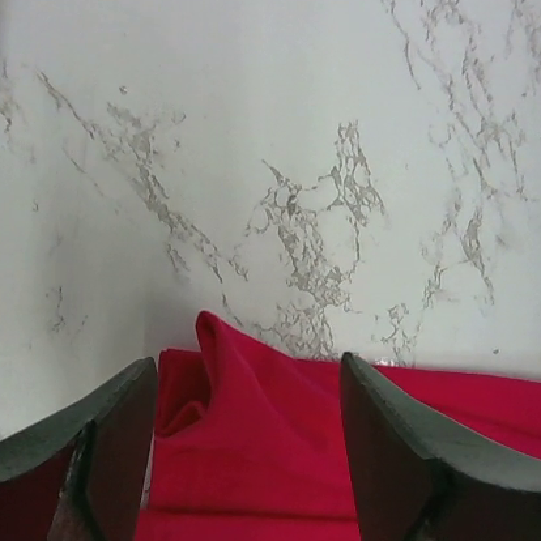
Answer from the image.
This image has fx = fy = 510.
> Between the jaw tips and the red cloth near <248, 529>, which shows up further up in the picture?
The jaw tips.
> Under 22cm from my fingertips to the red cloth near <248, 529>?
Yep.
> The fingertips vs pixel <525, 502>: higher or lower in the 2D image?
Higher.
